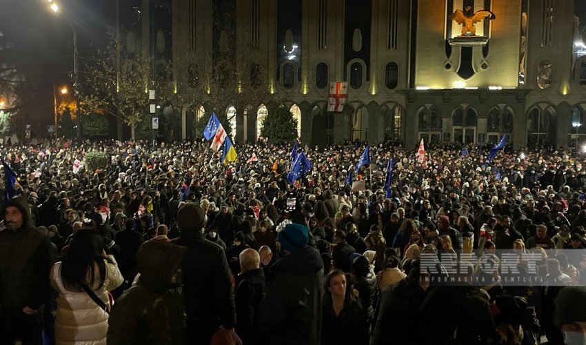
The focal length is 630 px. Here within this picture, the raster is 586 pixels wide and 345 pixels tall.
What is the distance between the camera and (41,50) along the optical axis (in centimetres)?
5916

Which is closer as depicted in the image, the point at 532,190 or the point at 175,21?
the point at 532,190

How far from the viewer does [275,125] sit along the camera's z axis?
48.1 m

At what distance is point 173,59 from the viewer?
170 ft

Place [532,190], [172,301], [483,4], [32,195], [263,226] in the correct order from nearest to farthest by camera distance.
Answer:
[172,301] → [263,226] → [32,195] → [532,190] → [483,4]

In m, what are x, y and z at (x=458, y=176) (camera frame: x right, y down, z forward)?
(5.55, 0.15, 21.30)

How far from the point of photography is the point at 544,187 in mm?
23484

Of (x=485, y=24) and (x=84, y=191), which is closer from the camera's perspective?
(x=84, y=191)

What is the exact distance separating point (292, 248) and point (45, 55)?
6050 cm

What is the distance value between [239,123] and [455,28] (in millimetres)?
18543

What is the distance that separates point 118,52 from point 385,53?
21780 mm

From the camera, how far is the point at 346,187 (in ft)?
58.1

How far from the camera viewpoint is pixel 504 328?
4.81 metres

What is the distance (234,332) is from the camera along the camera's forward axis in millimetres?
4688

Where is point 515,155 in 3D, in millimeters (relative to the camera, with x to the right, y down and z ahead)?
(12365, -939, 35219)

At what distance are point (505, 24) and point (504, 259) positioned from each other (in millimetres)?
42726

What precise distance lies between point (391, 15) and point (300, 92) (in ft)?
30.8

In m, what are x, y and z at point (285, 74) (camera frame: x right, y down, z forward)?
(-0.59, -7.98, 51.47)

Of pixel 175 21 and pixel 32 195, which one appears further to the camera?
pixel 175 21

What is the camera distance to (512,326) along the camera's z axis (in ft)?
15.9

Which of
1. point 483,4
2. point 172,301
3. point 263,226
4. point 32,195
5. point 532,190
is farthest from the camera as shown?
point 483,4

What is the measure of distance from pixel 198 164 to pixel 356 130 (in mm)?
28495

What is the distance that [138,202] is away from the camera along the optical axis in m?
13.9
